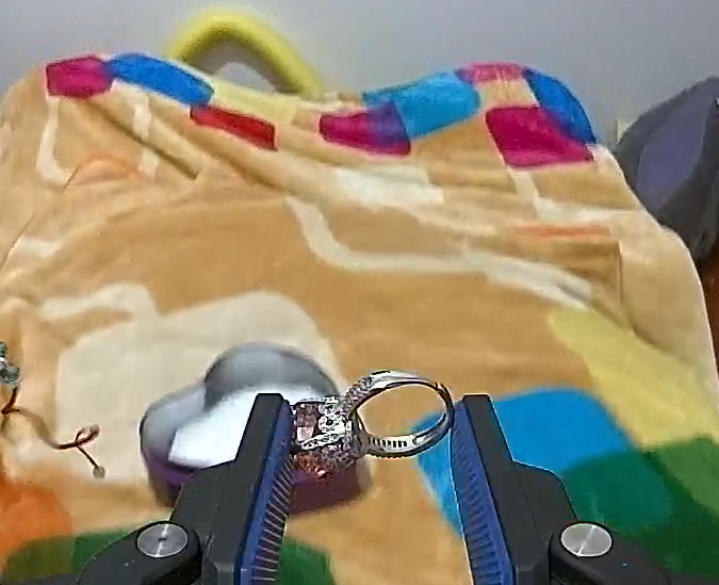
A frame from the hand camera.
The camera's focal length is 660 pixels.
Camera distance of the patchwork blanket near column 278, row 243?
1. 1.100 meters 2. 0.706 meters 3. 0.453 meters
3. 0.453 meters
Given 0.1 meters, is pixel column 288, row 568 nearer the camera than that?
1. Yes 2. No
2. No
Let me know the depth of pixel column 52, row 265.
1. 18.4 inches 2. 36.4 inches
1. 18.4 inches
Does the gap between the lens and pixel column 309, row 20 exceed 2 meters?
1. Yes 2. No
2. No
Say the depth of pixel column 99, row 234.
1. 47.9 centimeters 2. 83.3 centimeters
1. 47.9 centimeters
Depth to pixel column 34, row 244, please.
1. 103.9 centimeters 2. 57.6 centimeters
2. 57.6 centimeters
